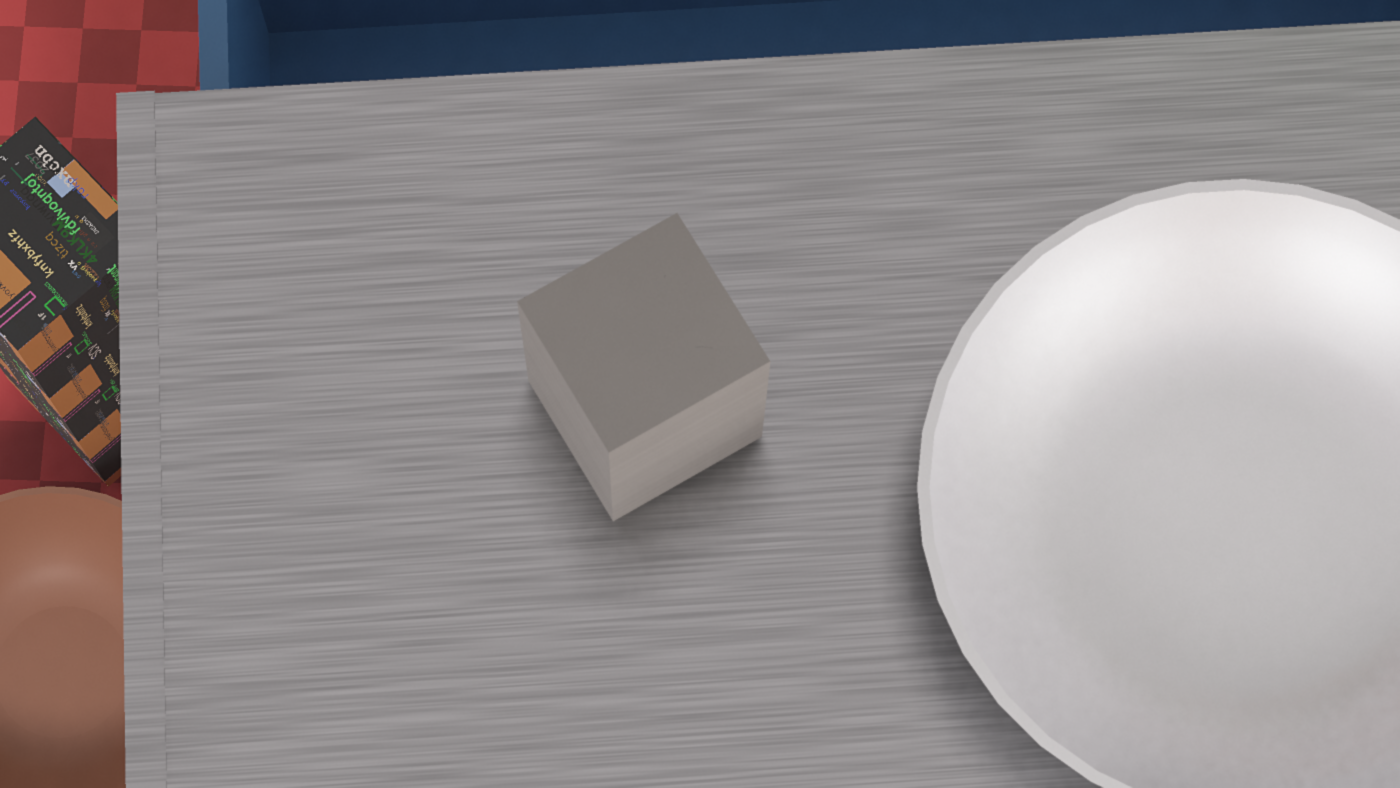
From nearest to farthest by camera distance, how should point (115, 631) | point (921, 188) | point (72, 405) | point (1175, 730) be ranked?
point (1175, 730), point (921, 188), point (72, 405), point (115, 631)

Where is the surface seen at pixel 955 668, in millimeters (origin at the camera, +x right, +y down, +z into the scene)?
(64, 69, 767)

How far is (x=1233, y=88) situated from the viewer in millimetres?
813

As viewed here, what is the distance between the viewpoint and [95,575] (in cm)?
135.5

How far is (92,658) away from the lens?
1.349 metres

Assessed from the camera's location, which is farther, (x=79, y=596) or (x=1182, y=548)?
(x=79, y=596)

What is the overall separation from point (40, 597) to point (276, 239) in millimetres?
601

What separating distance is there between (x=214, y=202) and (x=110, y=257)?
404mm

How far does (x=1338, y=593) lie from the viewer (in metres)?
0.769

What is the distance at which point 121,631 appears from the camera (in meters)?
1.352

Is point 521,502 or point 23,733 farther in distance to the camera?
point 23,733

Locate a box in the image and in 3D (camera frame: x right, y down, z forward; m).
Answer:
(61,294), at (-0.247, -0.039, 1.187)

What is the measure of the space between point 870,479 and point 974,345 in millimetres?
46

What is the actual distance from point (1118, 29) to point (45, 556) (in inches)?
23.59

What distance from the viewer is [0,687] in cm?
134.5

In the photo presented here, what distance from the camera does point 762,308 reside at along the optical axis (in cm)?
79.4

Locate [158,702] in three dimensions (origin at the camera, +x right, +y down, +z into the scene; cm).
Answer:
(-13.5, 7.7, 76.2)

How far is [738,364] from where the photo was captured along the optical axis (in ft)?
2.368
